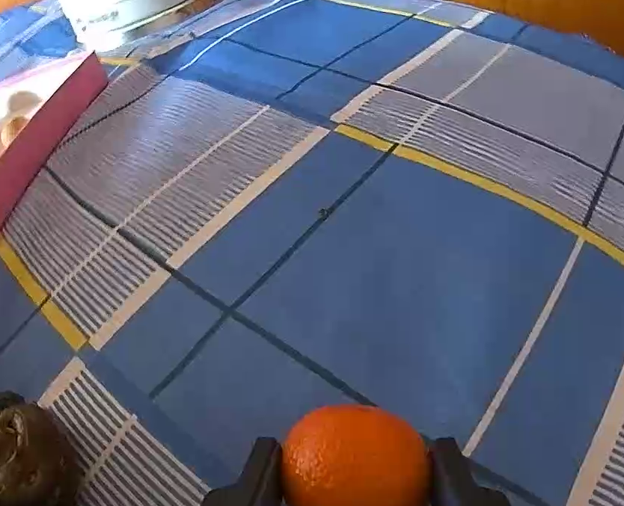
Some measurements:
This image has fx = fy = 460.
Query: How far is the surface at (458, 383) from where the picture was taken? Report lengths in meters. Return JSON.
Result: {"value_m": 0.138}
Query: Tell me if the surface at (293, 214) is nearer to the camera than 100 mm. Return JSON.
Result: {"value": false}
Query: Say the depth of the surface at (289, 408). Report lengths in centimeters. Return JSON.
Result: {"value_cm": 14.0}
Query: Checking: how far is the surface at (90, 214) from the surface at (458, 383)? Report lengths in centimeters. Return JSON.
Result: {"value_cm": 18.7}
